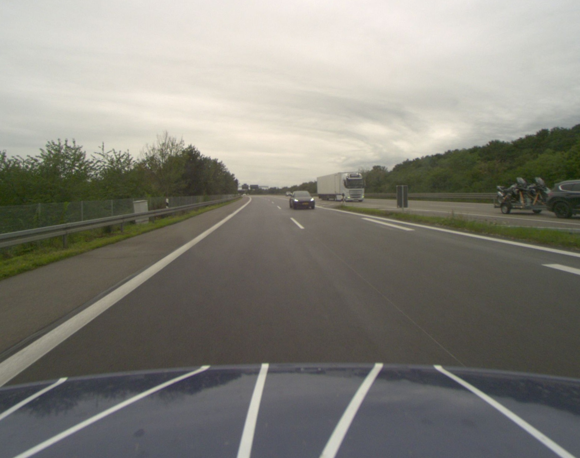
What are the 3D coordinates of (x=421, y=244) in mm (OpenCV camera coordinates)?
(3669, 392, 9940)

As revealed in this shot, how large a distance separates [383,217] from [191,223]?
11027 mm

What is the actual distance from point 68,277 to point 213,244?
15.3 ft

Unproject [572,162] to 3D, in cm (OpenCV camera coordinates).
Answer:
(2072, -498, 2611)

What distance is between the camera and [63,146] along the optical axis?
70.1 ft

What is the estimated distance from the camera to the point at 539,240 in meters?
9.45

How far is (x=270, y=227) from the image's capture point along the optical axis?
1572 centimetres

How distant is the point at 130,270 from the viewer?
24.9ft

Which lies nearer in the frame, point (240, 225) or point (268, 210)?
point (240, 225)

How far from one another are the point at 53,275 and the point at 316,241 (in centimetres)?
730

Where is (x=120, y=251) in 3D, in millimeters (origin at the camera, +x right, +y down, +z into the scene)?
(-5305, 703, 10192)

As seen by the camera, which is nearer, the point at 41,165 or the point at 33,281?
the point at 33,281

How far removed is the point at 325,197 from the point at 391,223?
133 feet

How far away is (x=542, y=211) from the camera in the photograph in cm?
1674

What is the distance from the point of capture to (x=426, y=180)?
47233mm

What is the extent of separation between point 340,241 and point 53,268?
799 centimetres

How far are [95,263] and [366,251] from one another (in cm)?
706

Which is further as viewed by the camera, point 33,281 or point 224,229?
point 224,229

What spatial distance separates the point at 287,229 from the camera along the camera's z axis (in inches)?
596

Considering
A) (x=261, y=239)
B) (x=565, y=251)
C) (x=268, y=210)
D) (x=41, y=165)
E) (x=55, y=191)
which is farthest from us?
(x=268, y=210)

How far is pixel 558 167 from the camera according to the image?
28.2 m

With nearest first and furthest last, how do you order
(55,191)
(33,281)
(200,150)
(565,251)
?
(33,281) < (565,251) < (55,191) < (200,150)

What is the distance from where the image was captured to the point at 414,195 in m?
44.4
